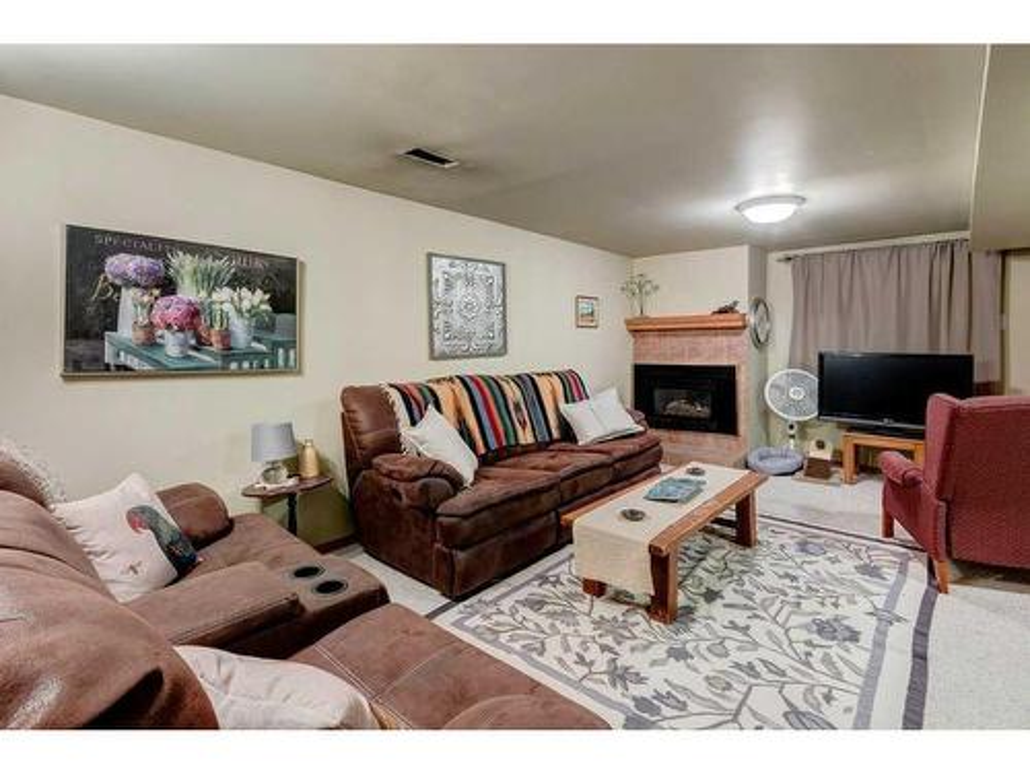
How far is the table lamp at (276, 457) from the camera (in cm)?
260.2
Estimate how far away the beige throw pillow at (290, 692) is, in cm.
83.1
